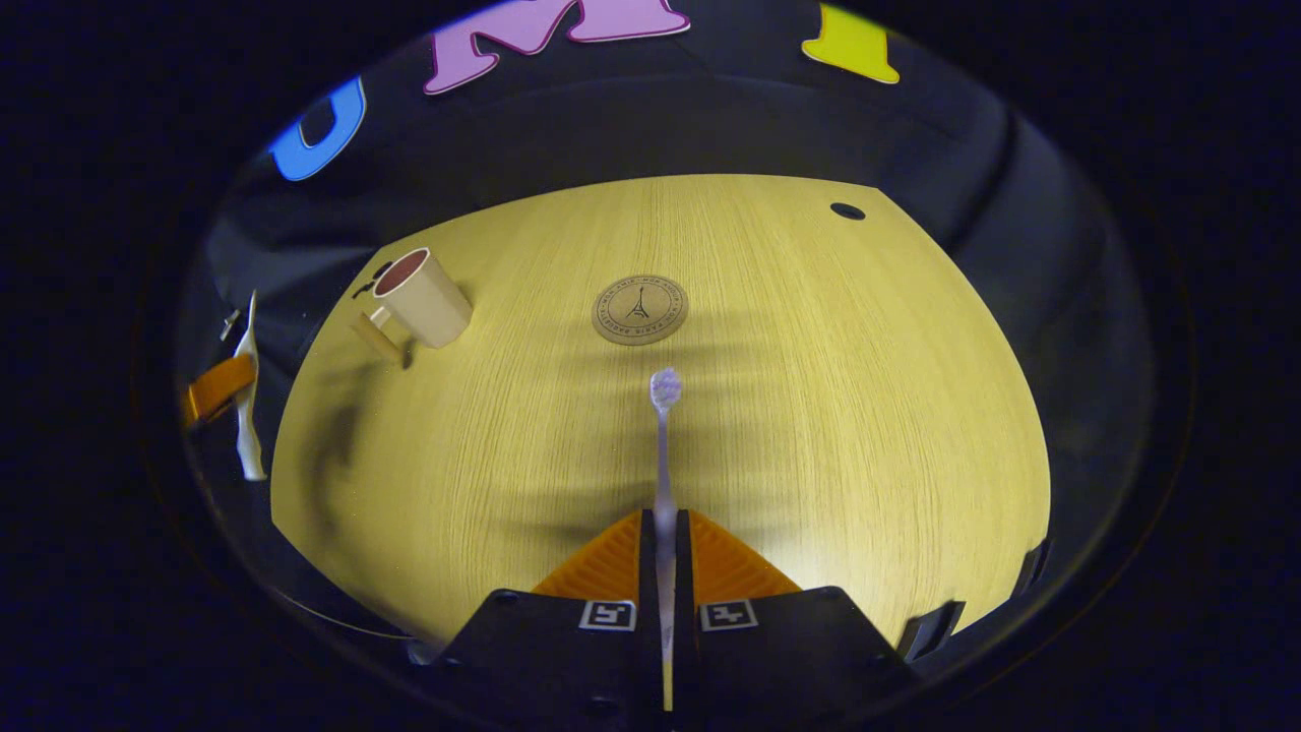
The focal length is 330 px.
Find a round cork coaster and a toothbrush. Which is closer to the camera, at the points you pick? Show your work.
Round cork coaster: at (638, 311), depth ≈ 29.5 cm
Toothbrush: at (671, 389), depth ≈ 18.4 cm
Compare the depths: 18.4 < 29.5
Answer: toothbrush
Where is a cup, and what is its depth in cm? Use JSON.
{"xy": [418, 293], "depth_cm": 24.5}
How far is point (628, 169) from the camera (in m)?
0.432
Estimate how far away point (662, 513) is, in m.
0.134
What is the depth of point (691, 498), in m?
0.203
